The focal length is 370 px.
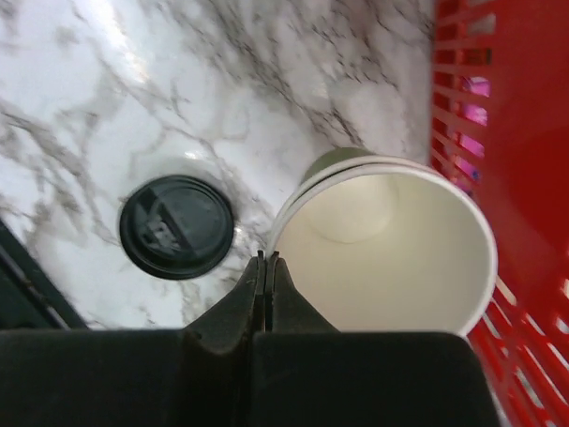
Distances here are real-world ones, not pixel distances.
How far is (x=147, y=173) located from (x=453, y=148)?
23.7 centimetres

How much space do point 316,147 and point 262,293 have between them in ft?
0.716

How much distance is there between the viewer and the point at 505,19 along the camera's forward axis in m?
0.164

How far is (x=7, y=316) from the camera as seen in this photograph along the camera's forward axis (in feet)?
1.189

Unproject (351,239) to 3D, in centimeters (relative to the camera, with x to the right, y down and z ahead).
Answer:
(3.9, 1.5, 21.5)

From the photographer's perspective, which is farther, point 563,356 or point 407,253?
point 407,253

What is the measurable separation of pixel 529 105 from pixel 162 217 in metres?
0.260

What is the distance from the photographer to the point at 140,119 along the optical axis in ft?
0.967

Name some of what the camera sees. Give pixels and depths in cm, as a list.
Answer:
- lid [176,225]: 31.1 cm
- basket [526,177]: 15.6 cm
- cup [385,244]: 19.9 cm

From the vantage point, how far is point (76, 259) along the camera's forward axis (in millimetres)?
340

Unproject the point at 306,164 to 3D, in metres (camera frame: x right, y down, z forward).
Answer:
(0.019, -0.041, 0.310)

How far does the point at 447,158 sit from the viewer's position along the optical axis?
0.846ft

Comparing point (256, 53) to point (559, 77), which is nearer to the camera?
point (559, 77)

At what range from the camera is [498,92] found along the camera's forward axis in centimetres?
17.5

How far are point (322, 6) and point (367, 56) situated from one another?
0.049 metres

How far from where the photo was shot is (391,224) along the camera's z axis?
0.646 feet

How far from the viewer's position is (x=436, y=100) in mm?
272

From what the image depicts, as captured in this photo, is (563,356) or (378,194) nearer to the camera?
(563,356)
